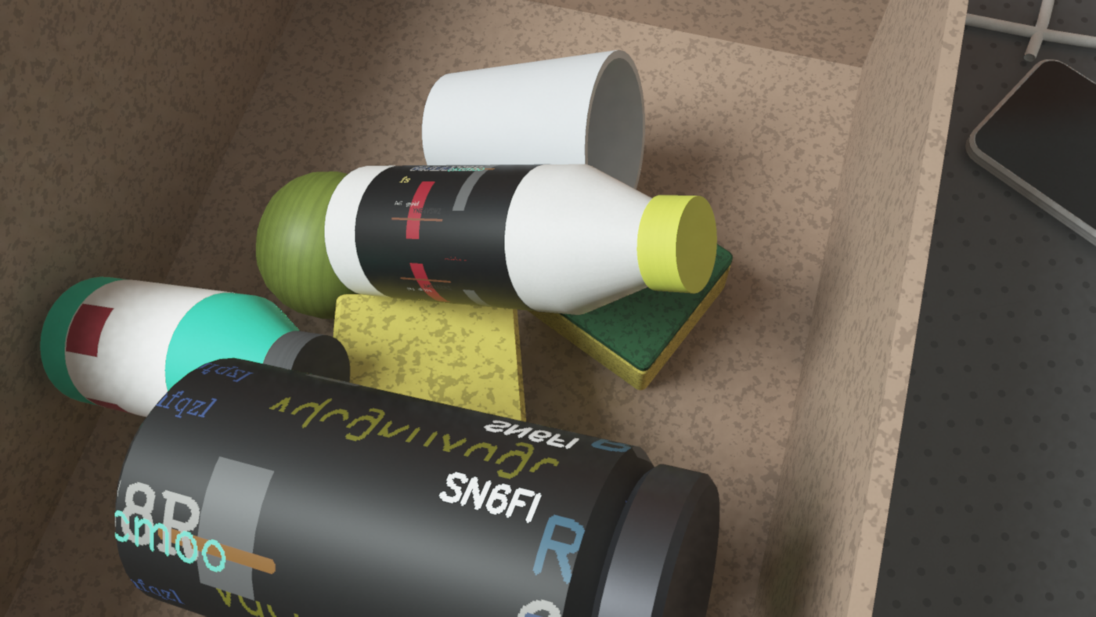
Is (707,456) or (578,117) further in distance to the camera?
(707,456)

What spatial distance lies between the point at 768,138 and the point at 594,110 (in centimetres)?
9.7

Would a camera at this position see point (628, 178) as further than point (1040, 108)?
No

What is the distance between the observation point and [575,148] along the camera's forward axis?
0.358 m

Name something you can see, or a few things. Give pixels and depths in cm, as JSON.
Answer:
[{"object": "cup", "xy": [541, 115], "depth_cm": 36.5}]

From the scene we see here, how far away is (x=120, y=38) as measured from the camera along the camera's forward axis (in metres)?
0.375

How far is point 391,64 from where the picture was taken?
1.602 ft

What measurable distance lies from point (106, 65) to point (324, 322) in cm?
13.8

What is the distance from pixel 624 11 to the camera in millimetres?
486

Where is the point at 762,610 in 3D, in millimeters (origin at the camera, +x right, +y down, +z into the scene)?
(79, 111, 354)

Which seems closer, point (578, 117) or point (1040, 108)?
point (578, 117)

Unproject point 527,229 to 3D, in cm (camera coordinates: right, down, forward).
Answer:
(-0.6, -2.5, 30.2)

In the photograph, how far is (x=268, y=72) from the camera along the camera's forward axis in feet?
1.607

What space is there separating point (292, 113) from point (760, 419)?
0.270 meters

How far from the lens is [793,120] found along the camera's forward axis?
0.464 m

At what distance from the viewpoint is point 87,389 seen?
35.7 centimetres

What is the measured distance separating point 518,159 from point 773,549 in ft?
0.583

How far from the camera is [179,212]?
1.461 feet
